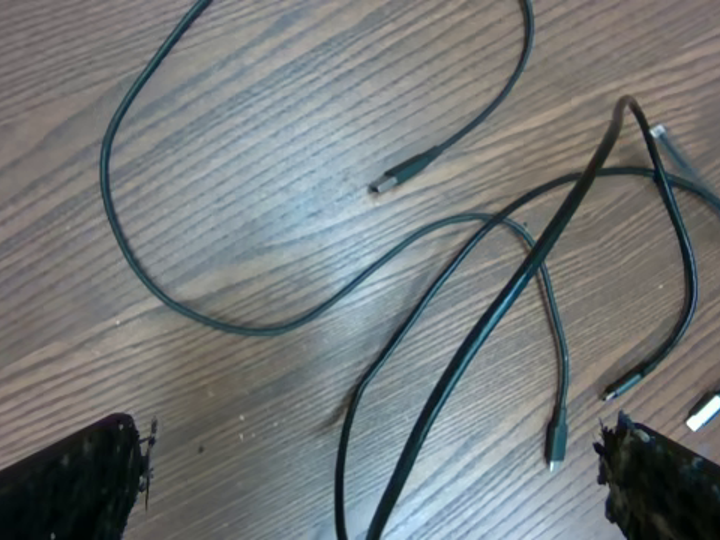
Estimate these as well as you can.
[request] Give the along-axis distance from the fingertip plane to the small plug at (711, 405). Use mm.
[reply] 186 mm
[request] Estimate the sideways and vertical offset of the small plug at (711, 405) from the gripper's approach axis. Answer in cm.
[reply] 22.6 cm right, 15.6 cm down
